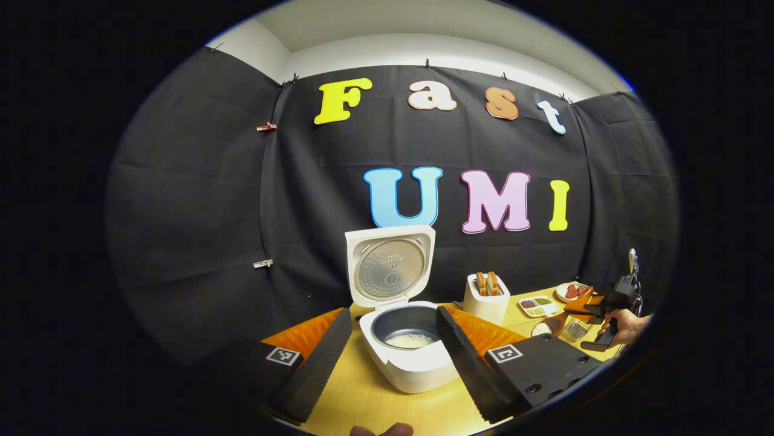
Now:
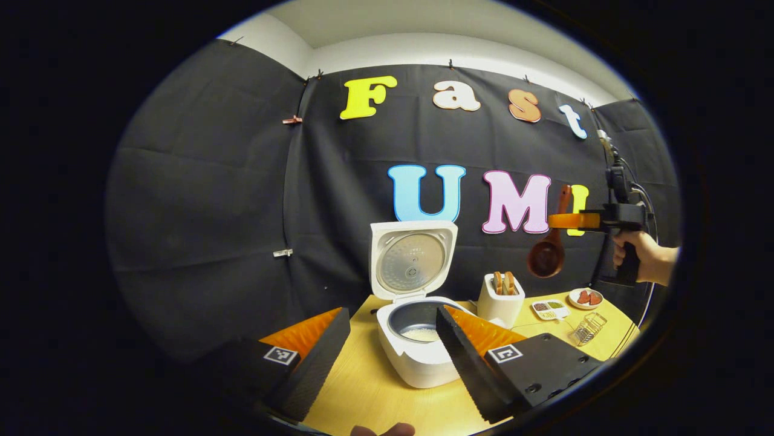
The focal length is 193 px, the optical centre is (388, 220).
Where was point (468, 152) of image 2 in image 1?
[445, 152]
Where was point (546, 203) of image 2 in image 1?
[526, 200]
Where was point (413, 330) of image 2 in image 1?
[398, 337]
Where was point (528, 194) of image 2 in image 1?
[507, 192]
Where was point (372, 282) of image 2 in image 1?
[351, 291]
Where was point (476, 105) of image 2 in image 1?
[453, 105]
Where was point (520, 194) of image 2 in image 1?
[499, 192]
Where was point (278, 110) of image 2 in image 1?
[252, 117]
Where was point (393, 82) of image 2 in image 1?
[368, 84]
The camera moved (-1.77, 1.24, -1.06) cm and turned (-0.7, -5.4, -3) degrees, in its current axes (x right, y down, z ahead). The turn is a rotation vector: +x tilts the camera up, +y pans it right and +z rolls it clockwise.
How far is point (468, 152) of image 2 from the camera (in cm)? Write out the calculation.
Same point in image 1: (445, 152)
Lens distortion: too large to triangulate
Estimated depth ~ 75.1 cm
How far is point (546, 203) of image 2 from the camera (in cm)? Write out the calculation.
Same point in image 1: (526, 200)
Lens distortion: too large to triangulate
Estimated depth ~ 68.8 cm
